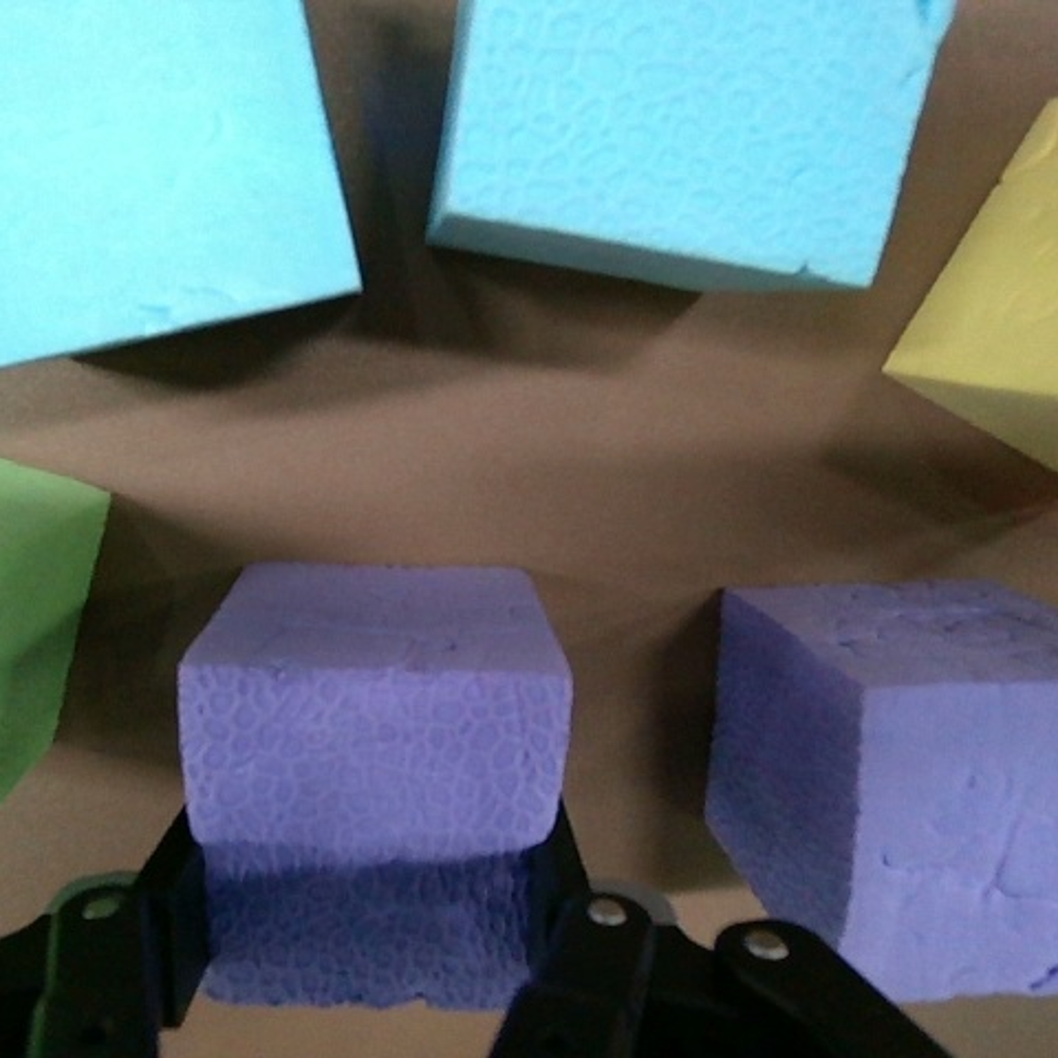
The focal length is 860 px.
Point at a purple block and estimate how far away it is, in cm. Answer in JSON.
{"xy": [920, 781], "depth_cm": 13.5}
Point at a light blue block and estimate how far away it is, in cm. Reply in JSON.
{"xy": [87, 175], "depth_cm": 10.7}
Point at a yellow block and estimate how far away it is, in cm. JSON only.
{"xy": [1019, 336], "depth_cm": 14.6}
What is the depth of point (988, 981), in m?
0.146
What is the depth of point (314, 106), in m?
0.106
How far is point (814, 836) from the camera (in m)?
0.149
